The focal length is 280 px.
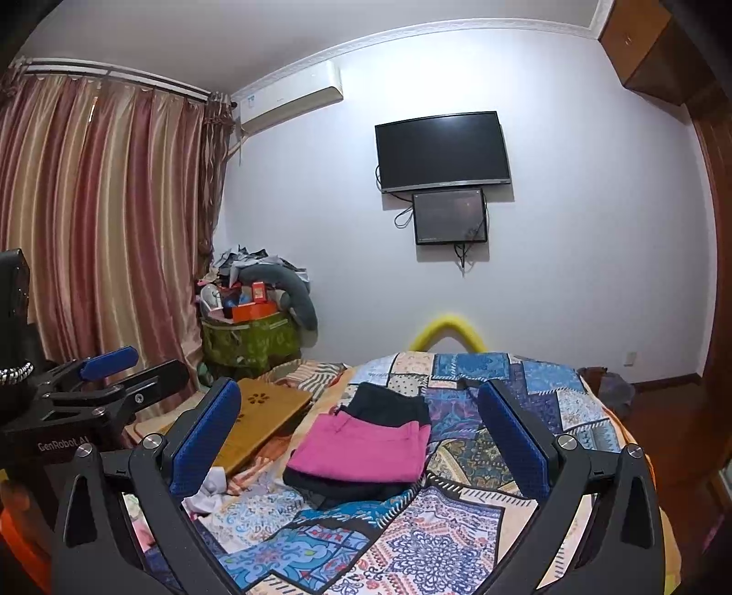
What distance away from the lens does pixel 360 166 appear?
1.606 meters

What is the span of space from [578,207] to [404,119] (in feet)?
3.759

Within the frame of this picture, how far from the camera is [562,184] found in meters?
1.162

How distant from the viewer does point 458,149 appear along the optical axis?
1.300 metres

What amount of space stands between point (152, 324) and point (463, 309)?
73.25 inches

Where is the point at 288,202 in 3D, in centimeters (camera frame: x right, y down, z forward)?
(-48.0, -70.2, 185.1)

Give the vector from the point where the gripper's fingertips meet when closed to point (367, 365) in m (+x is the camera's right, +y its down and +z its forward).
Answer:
(0.032, 0.180, 0.836)

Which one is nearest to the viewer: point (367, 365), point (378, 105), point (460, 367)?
point (460, 367)

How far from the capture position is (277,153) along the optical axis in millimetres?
1820

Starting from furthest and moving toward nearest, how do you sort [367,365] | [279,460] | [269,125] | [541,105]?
[269,125]
[541,105]
[367,365]
[279,460]

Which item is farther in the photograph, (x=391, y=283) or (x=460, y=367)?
(x=391, y=283)

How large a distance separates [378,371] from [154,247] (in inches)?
61.47

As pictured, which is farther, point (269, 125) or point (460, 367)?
point (269, 125)

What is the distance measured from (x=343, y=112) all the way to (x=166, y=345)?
1888 millimetres

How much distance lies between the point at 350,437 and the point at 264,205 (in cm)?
186.1

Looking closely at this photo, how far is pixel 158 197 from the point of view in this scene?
1.461 metres

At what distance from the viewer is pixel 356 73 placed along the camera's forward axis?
145.7 cm

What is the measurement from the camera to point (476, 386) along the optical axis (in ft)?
2.428

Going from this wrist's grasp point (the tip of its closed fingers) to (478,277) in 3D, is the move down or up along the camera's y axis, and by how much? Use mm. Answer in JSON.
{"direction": "up", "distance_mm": 180}

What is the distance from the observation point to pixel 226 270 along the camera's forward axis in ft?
6.086

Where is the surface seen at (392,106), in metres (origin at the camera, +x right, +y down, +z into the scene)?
(0.216, -1.223, 1.437)

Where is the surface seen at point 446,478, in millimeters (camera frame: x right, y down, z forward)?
(159, 313, 416)

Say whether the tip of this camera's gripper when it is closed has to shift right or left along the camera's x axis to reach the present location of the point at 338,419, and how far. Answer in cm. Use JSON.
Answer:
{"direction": "left", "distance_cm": 4.2}

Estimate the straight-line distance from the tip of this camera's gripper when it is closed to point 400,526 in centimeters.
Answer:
31.5

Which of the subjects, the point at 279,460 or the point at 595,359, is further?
the point at 595,359

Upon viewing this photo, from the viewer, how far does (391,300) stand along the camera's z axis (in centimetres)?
169.5

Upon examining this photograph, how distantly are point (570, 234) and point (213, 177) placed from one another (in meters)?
2.497
